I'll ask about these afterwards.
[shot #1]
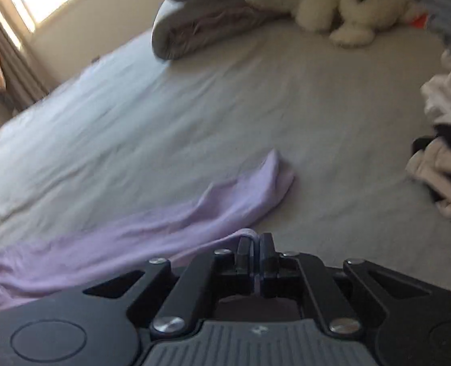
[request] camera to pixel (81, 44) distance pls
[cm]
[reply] 217.6 centimeters.
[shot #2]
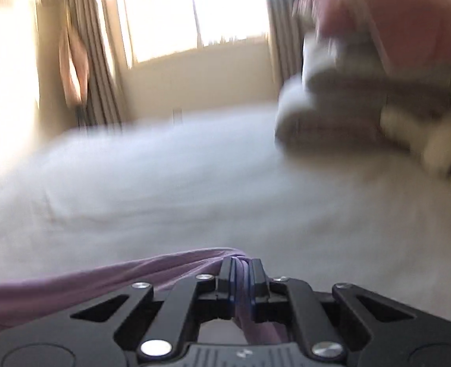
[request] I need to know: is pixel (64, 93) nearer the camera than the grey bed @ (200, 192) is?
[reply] No.
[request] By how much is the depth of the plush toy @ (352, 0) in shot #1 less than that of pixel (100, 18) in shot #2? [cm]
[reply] 182.9 centimeters.
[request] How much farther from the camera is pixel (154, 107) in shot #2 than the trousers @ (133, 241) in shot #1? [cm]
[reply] 228.4 centimeters.
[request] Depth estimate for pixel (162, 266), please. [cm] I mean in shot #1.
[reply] 8.8 centimeters.
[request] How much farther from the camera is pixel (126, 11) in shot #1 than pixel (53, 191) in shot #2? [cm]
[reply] 125.5 centimeters.
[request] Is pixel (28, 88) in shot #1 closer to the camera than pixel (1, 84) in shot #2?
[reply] No.
